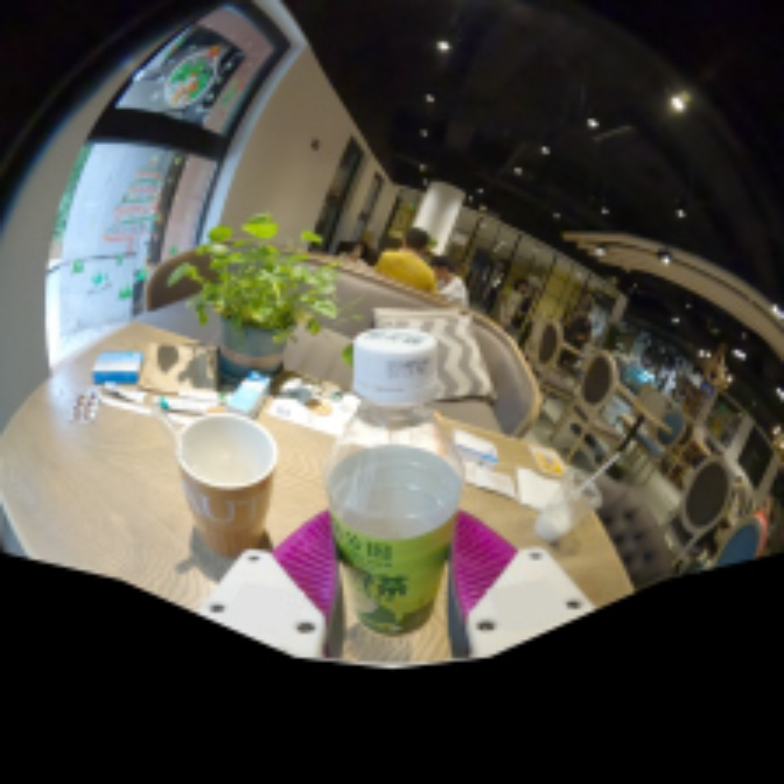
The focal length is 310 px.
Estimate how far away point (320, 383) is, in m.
0.617
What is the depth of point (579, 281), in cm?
541.7
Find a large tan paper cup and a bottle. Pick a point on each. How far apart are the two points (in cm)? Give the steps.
Large tan paper cup: at (225, 460), depth ≈ 25.8 cm
Bottle: at (397, 470), depth ≈ 9.4 cm
Gap in the image plane ≈ 16.8 cm
Depth gap = 25.8 − 9.4 = 16.4 cm
Straight-line distance = √(gap in the image plane² + depth gap²) = √(16.8² + 16.4²) = 23.5 cm
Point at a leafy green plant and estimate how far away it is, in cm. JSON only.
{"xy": [260, 285], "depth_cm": 43.0}
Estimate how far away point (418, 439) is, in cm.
9.6
